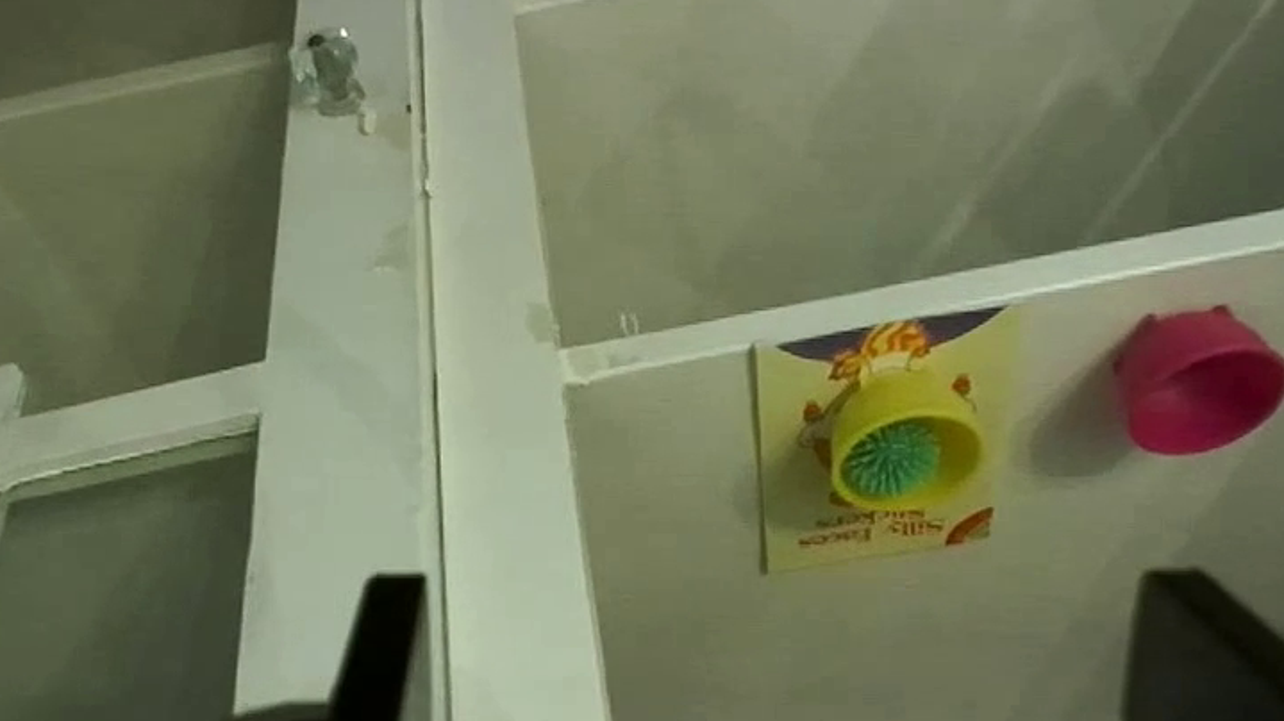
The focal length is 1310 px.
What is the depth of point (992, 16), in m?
0.724
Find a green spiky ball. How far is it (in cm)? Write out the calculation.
Location: (895, 457)
Edges: (844, 484), (937, 438)
Apparent size = sqrt((937 - 844)^2 + (484 - 438)^2) = 104 px
Physical size ≈ 3.9 cm
Distance = focal length * physical size / apparent size = 1310 * 3.9 / 104 = 49.1 cm
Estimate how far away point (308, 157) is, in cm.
55.6
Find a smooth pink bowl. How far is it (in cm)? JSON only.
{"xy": [1197, 368], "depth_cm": 50.4}
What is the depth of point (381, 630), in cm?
13.9
